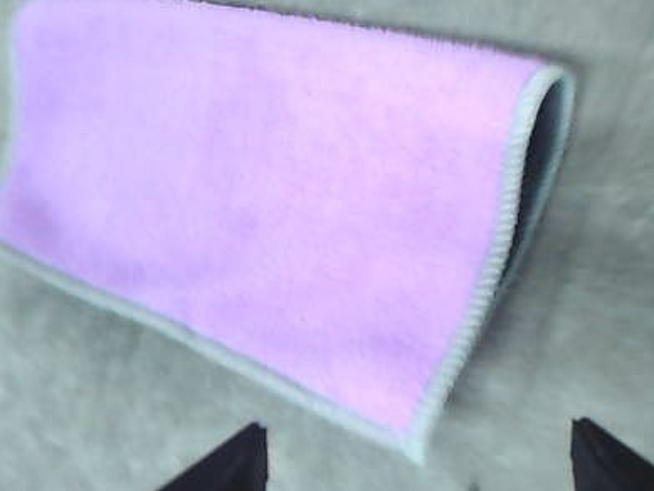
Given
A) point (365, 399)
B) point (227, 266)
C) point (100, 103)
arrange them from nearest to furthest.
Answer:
point (365, 399) < point (227, 266) < point (100, 103)

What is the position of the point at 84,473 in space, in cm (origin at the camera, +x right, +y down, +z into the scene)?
(-9.7, 9.2, 31.9)

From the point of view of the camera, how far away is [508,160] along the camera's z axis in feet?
0.661

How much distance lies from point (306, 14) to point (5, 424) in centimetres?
22.3

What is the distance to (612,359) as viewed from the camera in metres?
0.198

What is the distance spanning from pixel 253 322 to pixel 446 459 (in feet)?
0.262

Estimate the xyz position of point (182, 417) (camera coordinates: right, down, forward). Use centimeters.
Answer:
(-5.4, 6.5, 29.2)

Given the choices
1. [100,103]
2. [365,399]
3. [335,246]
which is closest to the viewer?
[365,399]

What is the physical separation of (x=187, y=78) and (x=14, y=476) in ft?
0.622

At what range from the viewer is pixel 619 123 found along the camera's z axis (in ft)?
0.673

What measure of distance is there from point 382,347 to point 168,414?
111 mm

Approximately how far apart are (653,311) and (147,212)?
0.634 ft

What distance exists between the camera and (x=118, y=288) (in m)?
0.304

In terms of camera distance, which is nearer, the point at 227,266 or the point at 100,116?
the point at 227,266

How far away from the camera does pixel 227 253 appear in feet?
0.909

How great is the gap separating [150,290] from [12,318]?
10.3cm

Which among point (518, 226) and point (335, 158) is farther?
point (335, 158)

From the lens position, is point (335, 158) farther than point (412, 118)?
Yes

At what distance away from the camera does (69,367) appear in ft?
1.095

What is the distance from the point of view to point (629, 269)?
0.649ft

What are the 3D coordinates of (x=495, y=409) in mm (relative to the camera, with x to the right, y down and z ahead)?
(49, 48, 217)

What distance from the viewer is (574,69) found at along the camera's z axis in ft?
0.708

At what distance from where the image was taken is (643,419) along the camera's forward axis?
0.191 m
